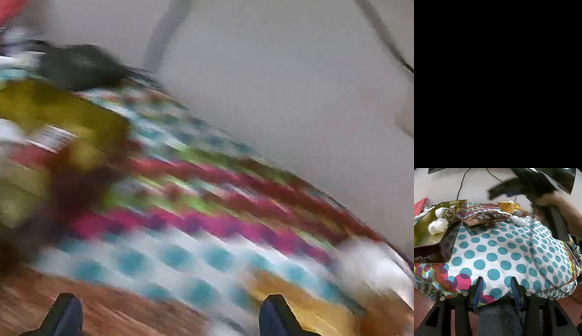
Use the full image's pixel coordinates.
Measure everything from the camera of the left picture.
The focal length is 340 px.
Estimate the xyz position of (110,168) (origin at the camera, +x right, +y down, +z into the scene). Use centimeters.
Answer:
(-7.6, 0.0, 26.4)

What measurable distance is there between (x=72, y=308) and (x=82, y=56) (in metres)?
0.42

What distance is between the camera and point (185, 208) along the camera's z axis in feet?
0.97

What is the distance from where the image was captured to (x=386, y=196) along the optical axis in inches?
13.05

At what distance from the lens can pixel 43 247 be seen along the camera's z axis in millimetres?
215

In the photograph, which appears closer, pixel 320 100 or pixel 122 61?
pixel 320 100

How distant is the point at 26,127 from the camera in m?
0.32

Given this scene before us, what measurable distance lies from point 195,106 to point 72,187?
245 mm

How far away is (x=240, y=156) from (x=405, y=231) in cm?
20.7

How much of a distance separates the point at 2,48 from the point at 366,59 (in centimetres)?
54.0

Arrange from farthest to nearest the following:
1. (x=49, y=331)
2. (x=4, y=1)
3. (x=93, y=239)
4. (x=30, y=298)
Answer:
(x=4, y=1)
(x=93, y=239)
(x=30, y=298)
(x=49, y=331)

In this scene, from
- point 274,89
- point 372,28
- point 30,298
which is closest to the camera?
point 30,298

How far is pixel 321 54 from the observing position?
1.043 ft

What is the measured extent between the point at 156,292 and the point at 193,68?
0.929 ft

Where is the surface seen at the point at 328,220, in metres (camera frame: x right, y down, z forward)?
(0.128, 0.052, 0.337)

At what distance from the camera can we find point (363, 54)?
0.29 m

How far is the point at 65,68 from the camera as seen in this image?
1.329 feet

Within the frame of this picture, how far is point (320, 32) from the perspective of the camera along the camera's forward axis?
31.0 cm

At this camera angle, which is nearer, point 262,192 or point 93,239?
point 93,239

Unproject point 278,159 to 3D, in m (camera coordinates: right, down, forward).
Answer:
(0.084, -0.011, 0.393)

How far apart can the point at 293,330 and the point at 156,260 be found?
0.567 ft

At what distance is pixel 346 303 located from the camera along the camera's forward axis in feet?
0.84

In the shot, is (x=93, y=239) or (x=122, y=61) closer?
(x=93, y=239)
